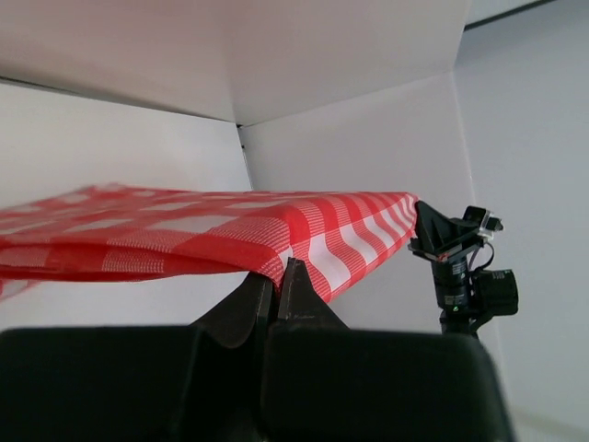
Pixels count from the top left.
From this vantage point, how far off is the point at x=265, y=173? Roughly 41.4 inches from the viewpoint.
Depth of the point at x=462, y=230 from the viewer? Close to 22.3 inches.
The point at x=20, y=165 further away than the point at x=588, y=190? Answer yes or no. No.
Is the point at x=379, y=97 in excess of 17 inches from the lens? Answer yes or no. Yes.
Need depth of the point at x=225, y=95 from the camera. Close to 27.6 inches.
